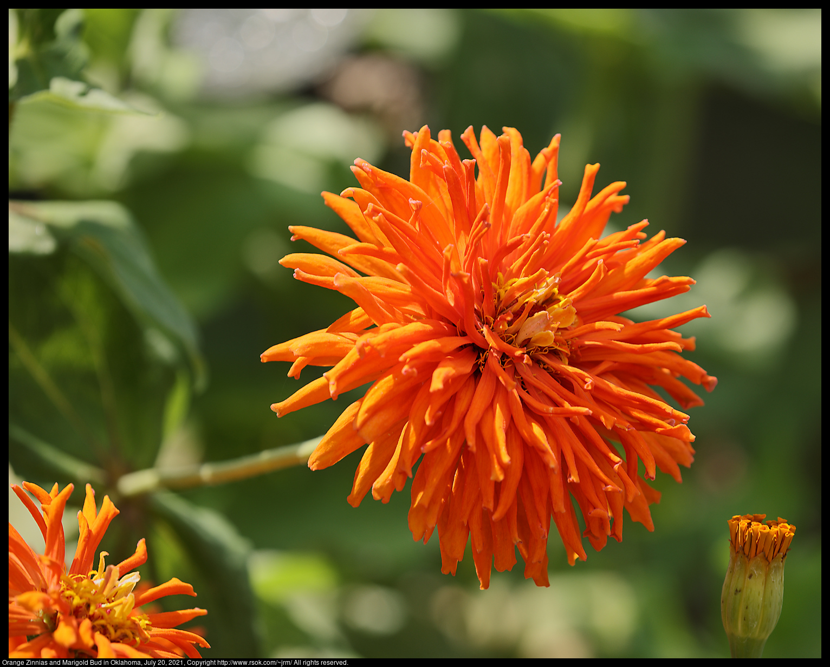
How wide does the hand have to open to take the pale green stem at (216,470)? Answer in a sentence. The pale green stem at (216,470) has a width of 0.5 cm.
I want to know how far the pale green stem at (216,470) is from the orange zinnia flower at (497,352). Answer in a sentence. Going straight from the pale green stem at (216,470) to the orange zinnia flower at (497,352) covers 7.0 cm.
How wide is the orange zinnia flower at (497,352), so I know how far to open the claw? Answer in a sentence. The orange zinnia flower at (497,352) measures 9.0 cm across.
